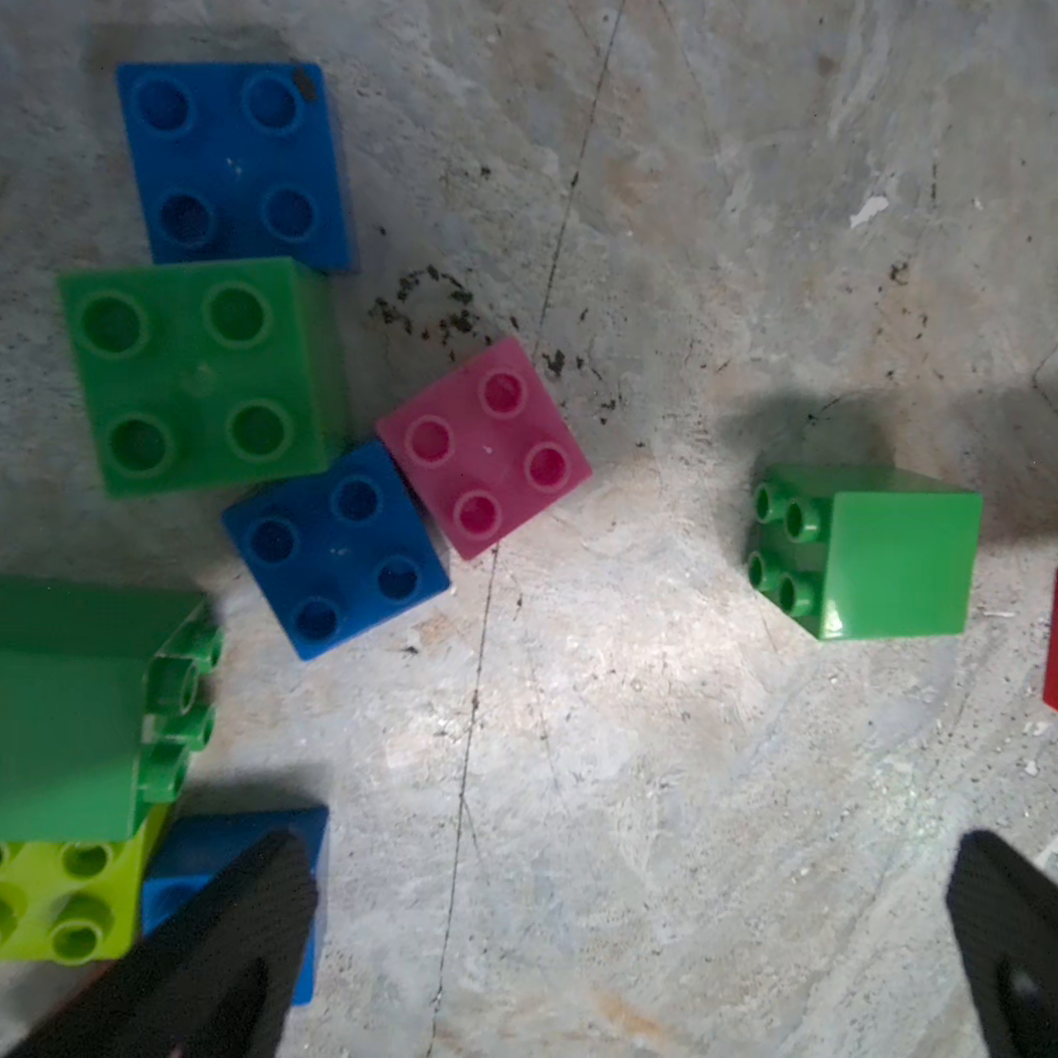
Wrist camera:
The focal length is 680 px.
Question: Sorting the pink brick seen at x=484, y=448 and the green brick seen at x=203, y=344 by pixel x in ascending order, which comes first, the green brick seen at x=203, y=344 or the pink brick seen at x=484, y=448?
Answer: the green brick

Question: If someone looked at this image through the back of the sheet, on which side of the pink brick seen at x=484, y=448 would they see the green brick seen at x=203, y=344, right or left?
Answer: right

